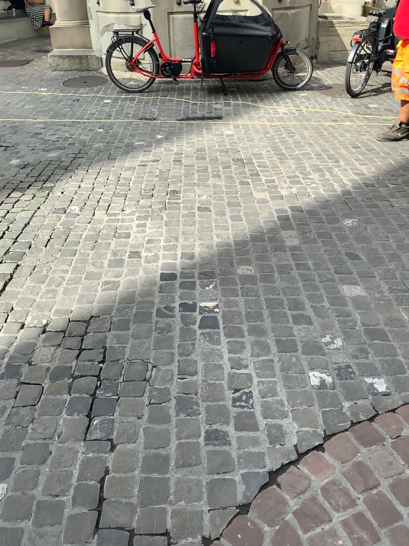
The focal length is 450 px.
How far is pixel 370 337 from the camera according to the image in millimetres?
2098

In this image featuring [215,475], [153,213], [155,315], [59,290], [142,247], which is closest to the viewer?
[215,475]

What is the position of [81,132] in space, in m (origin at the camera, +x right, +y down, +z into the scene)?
(-1.33, -1.46, 4.91)

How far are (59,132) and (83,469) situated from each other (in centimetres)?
414

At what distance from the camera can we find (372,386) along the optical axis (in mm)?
1853

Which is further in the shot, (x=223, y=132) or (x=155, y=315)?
(x=223, y=132)

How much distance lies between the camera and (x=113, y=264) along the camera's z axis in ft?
8.71

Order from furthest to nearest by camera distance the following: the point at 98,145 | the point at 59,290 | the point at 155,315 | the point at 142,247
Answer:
the point at 98,145 → the point at 142,247 → the point at 59,290 → the point at 155,315

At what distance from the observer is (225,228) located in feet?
9.78

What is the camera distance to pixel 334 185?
3.52 meters

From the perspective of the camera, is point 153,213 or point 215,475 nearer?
point 215,475

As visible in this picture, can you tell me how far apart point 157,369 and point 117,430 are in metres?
0.34

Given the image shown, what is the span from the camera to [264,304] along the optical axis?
231cm

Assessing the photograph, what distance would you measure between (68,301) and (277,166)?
2.27m

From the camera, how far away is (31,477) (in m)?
1.54

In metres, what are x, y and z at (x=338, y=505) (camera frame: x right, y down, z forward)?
(0.43, 0.76, 1.44)

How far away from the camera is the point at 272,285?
96.0 inches

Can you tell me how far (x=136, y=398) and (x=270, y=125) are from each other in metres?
3.84

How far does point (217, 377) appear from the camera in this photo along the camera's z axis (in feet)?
6.25

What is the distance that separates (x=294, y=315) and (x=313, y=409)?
57 cm

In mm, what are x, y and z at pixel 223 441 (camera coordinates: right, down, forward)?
(73, 633, 1646)

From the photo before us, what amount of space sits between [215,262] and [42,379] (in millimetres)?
1160

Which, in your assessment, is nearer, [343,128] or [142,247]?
[142,247]
